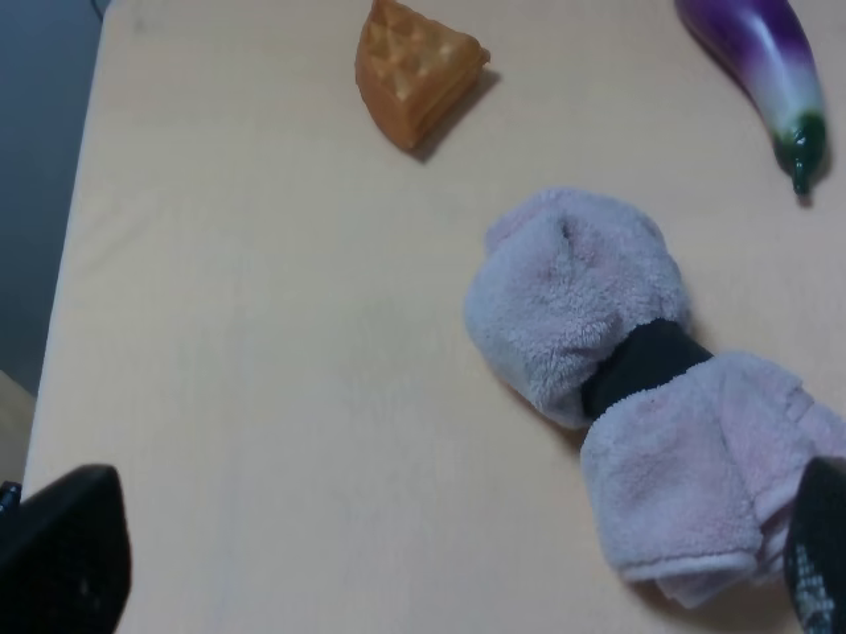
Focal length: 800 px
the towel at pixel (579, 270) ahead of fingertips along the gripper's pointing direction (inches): 7.8
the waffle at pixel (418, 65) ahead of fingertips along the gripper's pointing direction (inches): 15.5
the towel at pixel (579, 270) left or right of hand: right
